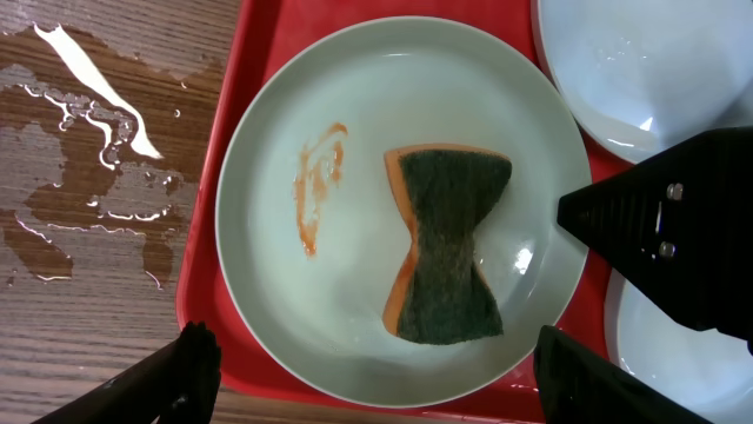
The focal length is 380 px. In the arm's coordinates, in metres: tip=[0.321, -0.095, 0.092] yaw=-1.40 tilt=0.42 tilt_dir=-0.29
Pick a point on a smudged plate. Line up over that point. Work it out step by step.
Smudged plate: pixel (352, 293)
Spot straight below the gripper: (335, 264)
Gap right in the image ≈ 0.008 m
Gap up in the image ≈ -0.016 m
Image right, in the arm's axes = (cos(yaw), sin(yaw)) = (cos(-1.40), sin(-1.40)) = (0.170, -0.985)
Image up, in the arm's axes = (-sin(yaw), cos(yaw)) = (0.985, 0.170)
Move = gap right × image right + gap up × image up = 0.008 × (0.170, -0.985) + (-0.016) × (0.985, 0.170) = (-0.014, -0.011) m
Goal = tip + move = (0.321, -0.095) + (-0.014, -0.011) = (0.307, -0.106) m
Distance to move = √((-0.014)² + (-0.011)²) = 0.018 m
Lined up already (within 0.02 m)? 0.018 < 0.02, so yes
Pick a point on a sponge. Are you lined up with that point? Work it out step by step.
Sponge: pixel (447, 246)
Spot straight below the gripper: (335, 264)
Gap right in the image ≈ 0.044 m
Gap up in the image ≈ 0.015 m
Image right, in the arm's axes = (cos(yaw), sin(yaw)) = (cos(-1.40), sin(-1.40)) = (0.170, -0.985)
Image up, in the arm's axes = (-sin(yaw), cos(yaw)) = (0.985, 0.170)
Move = gap right × image right + gap up × image up = 0.044 × (0.170, -0.985) + 0.015 × (0.985, 0.170) = (0.022, -0.041) m
Goal = tip + move = (0.321, -0.095) + (0.022, -0.041) = (0.343, -0.136) m
Distance to move = √(0.022² + (-0.041)²) = 0.047 m
Lined up (within 0.02 m)? 0.047 ≥ 0.02, so no
